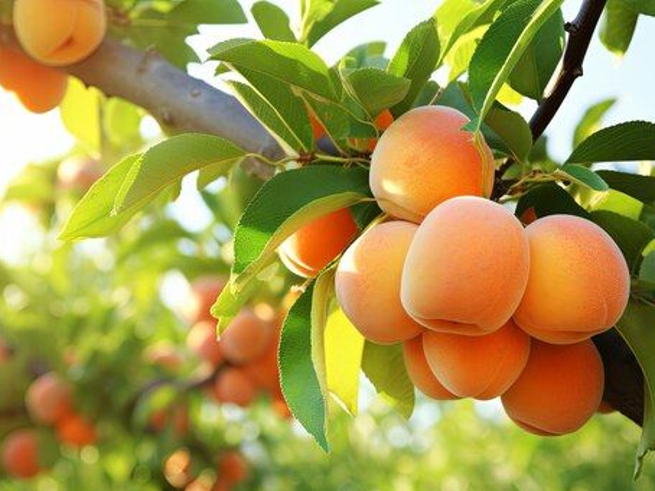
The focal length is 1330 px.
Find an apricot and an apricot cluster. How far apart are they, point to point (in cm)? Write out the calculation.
Apricot: pixel (465, 267), depth ≈ 48.3 cm
Apricot cluster: pixel (481, 282), depth ≈ 48.0 cm
Difference in the image plane ≈ 0.7 cm
Depth difference = 48.3 - 48.0 = 0.3 cm
Distance = sqrt(difference in the image plane^2 + depth difference^2) = sqrt(0.7^2 + 0.3^2) = 0.8 cm
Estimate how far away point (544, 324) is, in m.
0.499
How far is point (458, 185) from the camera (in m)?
0.517
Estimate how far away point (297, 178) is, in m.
0.538
